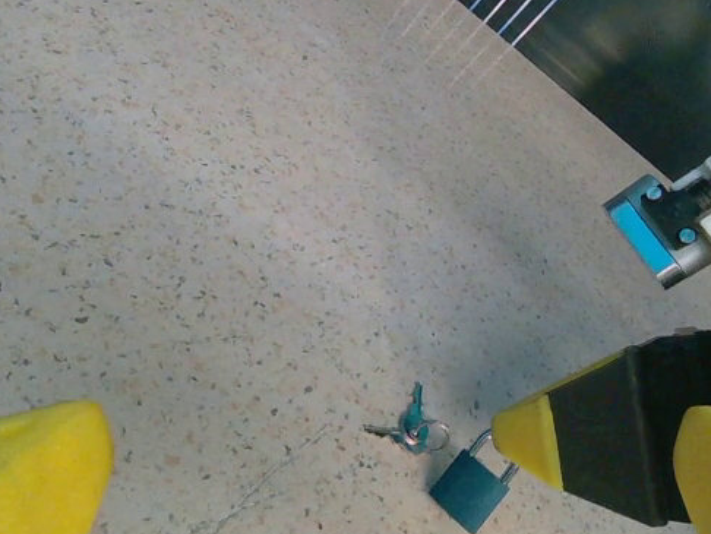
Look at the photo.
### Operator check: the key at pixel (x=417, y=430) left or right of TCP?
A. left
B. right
B

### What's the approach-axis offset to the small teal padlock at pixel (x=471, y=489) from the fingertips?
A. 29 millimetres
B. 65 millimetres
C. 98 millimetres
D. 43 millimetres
C

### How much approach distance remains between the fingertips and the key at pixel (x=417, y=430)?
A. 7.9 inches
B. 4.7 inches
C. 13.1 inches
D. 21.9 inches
B

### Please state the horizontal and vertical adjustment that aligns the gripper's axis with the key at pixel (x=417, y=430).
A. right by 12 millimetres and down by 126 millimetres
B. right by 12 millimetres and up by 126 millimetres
A

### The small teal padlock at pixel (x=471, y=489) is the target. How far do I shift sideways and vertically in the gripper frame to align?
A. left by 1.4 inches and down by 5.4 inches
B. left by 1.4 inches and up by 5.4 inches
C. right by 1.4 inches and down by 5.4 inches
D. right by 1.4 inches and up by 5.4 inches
C

